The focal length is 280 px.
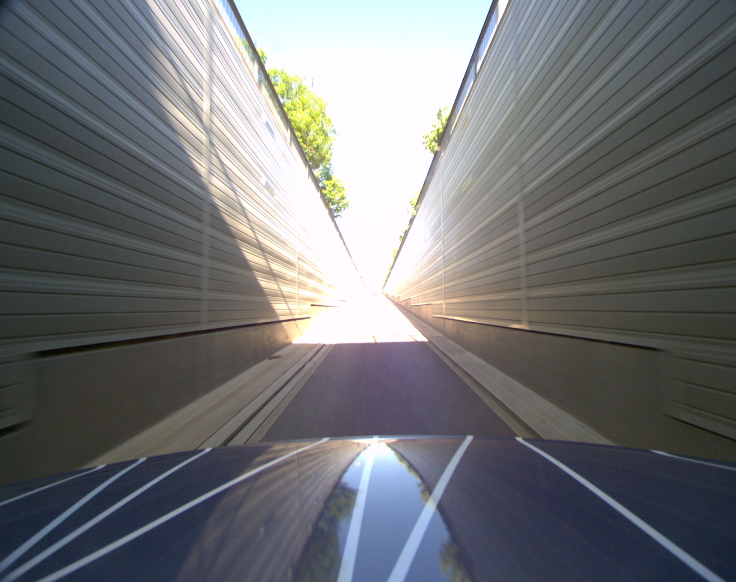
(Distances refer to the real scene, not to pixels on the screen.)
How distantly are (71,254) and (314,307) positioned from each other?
32.9 ft

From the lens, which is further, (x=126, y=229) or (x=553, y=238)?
(x=553, y=238)

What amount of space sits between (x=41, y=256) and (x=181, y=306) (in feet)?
5.31

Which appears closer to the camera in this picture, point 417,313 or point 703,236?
point 703,236

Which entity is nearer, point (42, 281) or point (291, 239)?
point (42, 281)

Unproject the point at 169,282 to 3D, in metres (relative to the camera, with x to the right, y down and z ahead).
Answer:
(-2.55, -0.11, 3.66)

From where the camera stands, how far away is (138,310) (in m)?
3.19

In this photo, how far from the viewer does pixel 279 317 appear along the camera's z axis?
7.56 meters

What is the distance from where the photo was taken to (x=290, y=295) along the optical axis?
8510mm

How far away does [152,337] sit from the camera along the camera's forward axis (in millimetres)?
3345

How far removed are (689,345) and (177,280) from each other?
5.21 meters

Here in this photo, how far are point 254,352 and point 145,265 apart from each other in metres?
3.21

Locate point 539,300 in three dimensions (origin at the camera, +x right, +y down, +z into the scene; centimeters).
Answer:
(233, 13, 369)

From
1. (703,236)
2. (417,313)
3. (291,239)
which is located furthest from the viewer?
(417,313)

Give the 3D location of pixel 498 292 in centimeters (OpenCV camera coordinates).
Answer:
(237, 3, 494)

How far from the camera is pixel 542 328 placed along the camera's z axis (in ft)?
11.7

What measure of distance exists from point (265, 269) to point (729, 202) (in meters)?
6.87

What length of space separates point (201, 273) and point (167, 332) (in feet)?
3.50

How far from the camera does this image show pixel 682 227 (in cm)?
193

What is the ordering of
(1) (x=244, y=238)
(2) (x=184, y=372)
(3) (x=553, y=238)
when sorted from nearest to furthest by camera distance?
(3) (x=553, y=238)
(2) (x=184, y=372)
(1) (x=244, y=238)

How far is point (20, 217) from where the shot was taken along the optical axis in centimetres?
218

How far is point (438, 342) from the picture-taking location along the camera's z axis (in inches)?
336

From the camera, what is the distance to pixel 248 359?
5778mm
